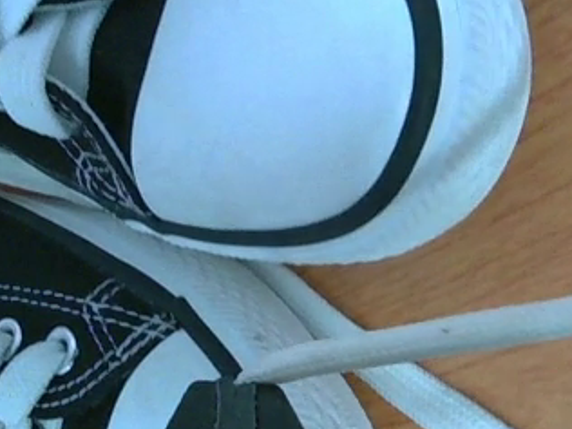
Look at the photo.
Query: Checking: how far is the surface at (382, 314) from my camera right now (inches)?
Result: Roughly 6.2in.
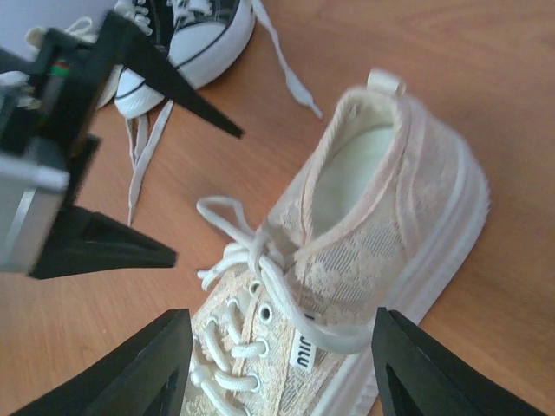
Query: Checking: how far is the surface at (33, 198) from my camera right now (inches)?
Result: Roughly 4.3in.
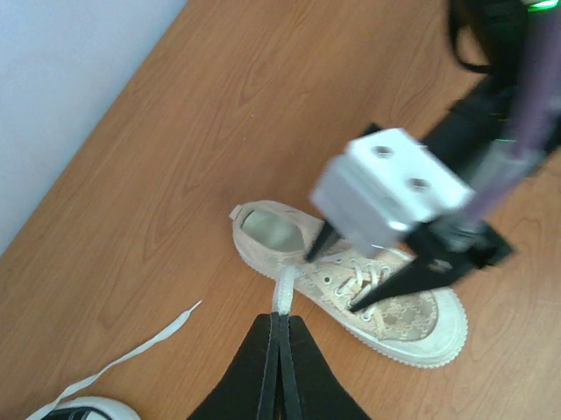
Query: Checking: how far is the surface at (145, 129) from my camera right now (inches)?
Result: Roughly 19.3in.
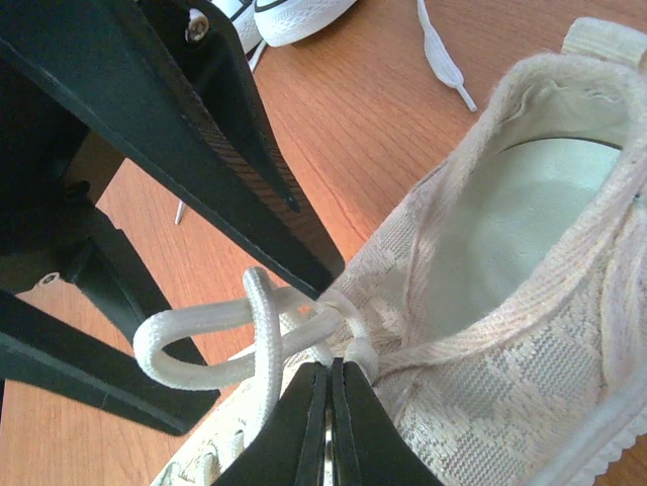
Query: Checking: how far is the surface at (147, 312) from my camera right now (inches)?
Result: Roughly 4.1in.
